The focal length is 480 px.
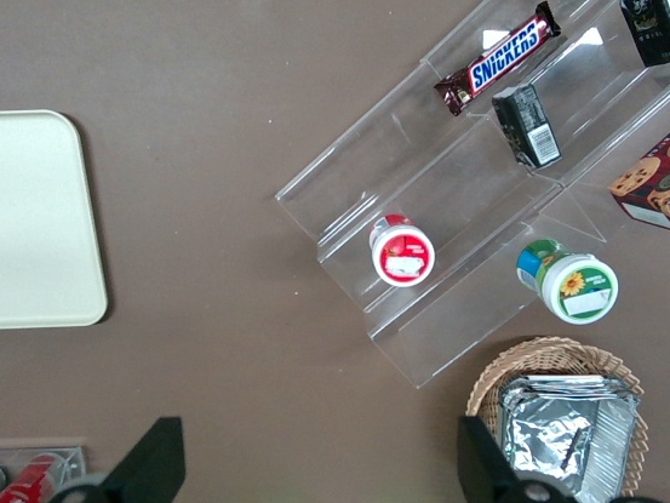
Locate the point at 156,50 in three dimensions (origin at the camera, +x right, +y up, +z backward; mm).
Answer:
(-188, 213, -522)

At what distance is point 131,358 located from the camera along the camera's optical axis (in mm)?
617

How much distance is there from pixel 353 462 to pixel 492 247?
35.0cm

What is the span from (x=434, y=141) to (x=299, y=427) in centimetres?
40.5

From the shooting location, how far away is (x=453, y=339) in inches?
20.80

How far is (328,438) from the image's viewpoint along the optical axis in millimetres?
645

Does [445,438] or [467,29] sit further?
[445,438]

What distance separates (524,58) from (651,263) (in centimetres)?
31.8

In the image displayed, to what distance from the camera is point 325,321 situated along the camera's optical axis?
0.602 m

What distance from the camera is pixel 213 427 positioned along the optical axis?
640 mm

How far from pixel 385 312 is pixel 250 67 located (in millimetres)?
304

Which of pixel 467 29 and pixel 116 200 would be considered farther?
pixel 116 200

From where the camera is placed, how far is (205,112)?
0.537 meters

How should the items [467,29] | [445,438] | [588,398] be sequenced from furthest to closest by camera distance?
[445,438] → [588,398] → [467,29]

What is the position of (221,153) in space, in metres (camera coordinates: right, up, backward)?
(-0.128, 0.111, -0.550)

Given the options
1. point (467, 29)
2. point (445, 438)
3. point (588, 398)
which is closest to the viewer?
point (467, 29)

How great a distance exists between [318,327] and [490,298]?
0.697 feet

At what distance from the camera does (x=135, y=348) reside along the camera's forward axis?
613 millimetres

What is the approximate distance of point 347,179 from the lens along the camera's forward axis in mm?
557

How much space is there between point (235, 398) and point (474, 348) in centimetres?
31.5

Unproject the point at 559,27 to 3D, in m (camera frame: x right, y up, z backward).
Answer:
(0.210, 0.210, -0.447)

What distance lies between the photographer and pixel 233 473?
659 mm
